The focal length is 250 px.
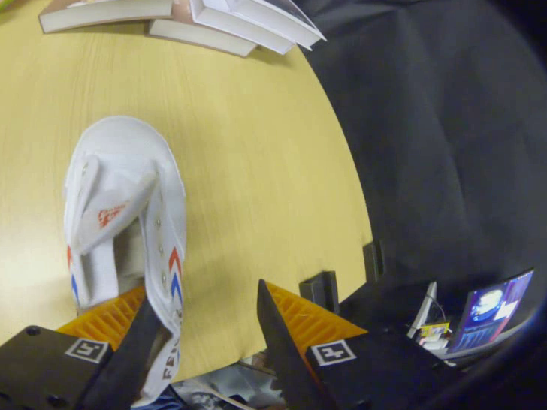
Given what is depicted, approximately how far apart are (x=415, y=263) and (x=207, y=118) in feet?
2.664

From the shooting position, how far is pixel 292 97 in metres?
0.381

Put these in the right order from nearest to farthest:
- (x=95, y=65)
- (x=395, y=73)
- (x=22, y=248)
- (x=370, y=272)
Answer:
(x=22, y=248) → (x=95, y=65) → (x=370, y=272) → (x=395, y=73)

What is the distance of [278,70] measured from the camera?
38.2 cm

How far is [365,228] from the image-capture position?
0.454m

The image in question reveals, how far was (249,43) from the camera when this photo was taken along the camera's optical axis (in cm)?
29.9

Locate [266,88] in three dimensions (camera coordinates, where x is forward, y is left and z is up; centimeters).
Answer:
(34.2, 0.3, 20.4)

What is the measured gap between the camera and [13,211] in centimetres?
11.5

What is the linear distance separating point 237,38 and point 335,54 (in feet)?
2.467

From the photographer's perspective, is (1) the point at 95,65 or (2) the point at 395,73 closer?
(1) the point at 95,65

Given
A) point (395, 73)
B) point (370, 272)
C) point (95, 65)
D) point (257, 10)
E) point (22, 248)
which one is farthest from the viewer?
point (395, 73)

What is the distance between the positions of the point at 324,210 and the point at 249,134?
0.561ft

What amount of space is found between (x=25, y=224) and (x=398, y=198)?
0.892 m

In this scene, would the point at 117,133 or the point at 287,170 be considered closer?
the point at 117,133

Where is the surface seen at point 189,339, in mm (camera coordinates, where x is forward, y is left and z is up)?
(205, 76, -160)

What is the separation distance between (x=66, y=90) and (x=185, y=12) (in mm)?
207

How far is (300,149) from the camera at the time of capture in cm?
35.9

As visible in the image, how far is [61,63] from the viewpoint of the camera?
0.143 m

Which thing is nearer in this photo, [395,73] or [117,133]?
[117,133]

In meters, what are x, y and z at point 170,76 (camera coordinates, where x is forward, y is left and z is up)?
(0.236, 0.114, 0.176)

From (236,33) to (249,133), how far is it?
0.181m

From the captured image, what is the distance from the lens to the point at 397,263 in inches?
30.45

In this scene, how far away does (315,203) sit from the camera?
1.182 feet
